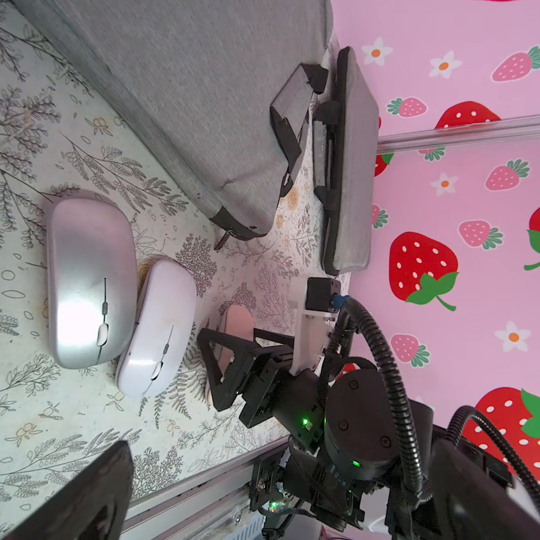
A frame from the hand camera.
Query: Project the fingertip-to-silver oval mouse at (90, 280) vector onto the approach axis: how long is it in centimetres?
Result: Approx. 11.5 cm.
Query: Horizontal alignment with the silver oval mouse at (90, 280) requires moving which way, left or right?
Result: Should be left.
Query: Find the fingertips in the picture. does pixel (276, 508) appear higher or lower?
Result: Pixel (276, 508) is lower in the picture.
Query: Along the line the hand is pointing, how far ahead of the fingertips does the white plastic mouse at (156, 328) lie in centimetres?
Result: About 14.2 cm.
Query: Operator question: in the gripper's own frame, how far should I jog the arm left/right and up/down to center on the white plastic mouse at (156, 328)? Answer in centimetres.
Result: Move the gripper 10.6 cm left and 5.9 cm down.
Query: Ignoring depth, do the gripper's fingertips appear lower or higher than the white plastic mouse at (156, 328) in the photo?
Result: The gripper's fingertips are lower in the photo.
